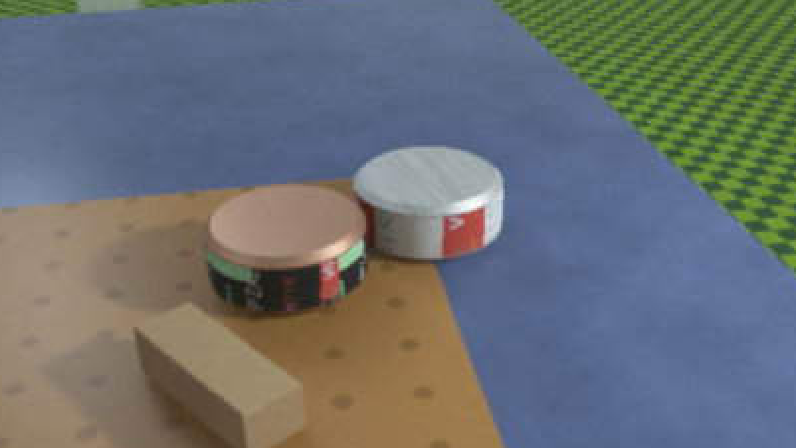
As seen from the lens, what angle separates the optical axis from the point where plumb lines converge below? ~61°
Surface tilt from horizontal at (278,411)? ~89°
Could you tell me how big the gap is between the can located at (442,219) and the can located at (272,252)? ~6 mm
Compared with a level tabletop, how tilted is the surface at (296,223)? ~0°
